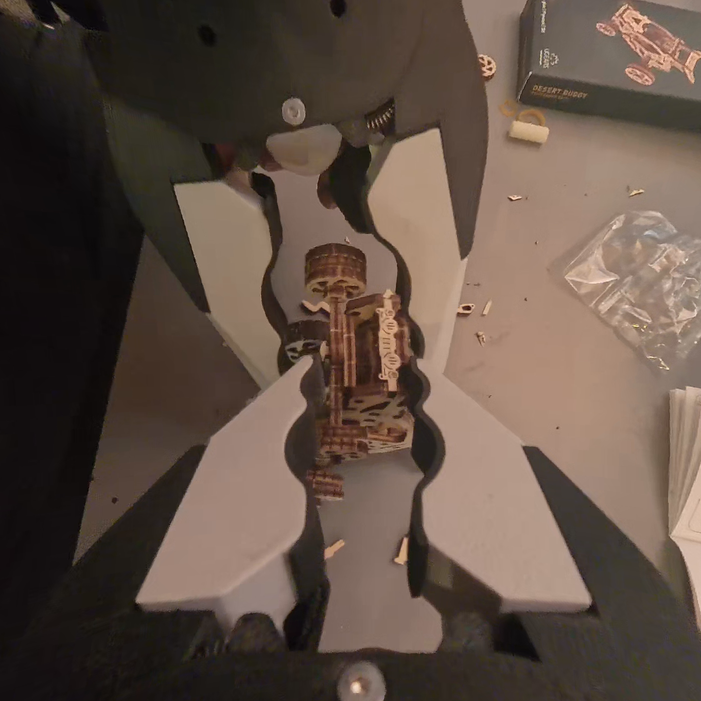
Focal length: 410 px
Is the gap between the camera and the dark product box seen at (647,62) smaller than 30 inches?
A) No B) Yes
B) Yes
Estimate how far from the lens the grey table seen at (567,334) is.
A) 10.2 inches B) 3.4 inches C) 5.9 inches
A) 10.2 inches
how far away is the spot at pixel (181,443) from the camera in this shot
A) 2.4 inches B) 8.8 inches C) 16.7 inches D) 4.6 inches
B) 8.8 inches
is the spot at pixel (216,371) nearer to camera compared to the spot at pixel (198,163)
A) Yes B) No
B) No
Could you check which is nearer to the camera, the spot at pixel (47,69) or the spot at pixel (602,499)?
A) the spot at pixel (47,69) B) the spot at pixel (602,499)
B) the spot at pixel (602,499)
